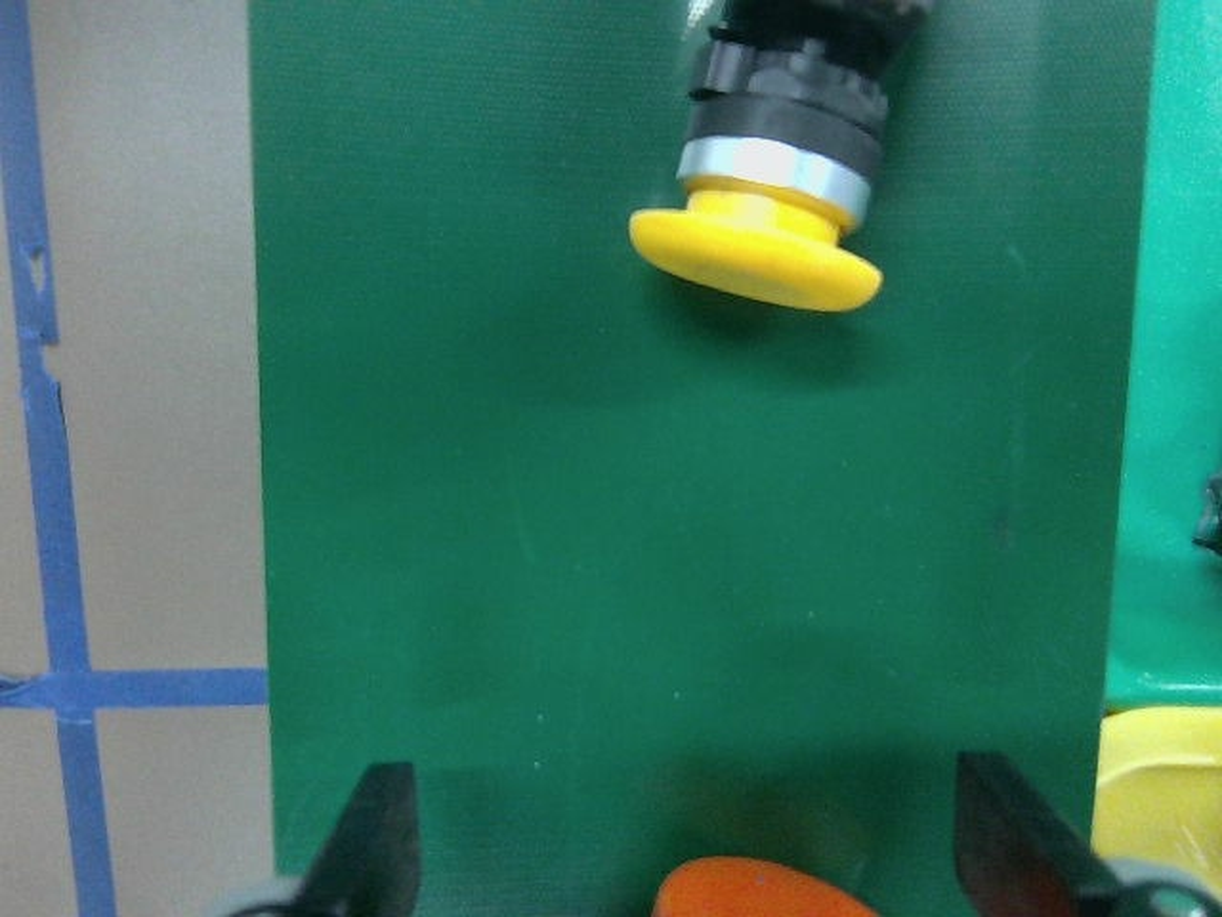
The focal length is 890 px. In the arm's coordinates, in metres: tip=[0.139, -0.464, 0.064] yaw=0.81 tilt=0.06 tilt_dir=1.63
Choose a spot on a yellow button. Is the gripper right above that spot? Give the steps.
Yellow button: pixel (764, 239)
Going straight down, the gripper lands at: (680, 778)
Gap right in the image ≈ 0.011 m
Gap up in the image ≈ 0.091 m
Image right, in the arm's axes = (cos(yaw), sin(yaw)) = (cos(0.81), sin(0.81)) = (0.689, 0.724)
Image up, in the arm's axes = (-sin(yaw), cos(yaw)) = (-0.724, 0.689)
Move = gap right * image right + gap up * image up = 0.011 * (0.689, 0.724) + 0.091 * (-0.724, 0.689) = (-0.058, 0.071) m
New position = tip + move = (0.139, -0.464) + (-0.058, 0.071) = (0.081, -0.393) m
Distance to move = sqrt((-0.058)^2 + 0.071^2) = 0.092 m
Lined up (within 0.02 m)? 0.092 >= 0.02, so no
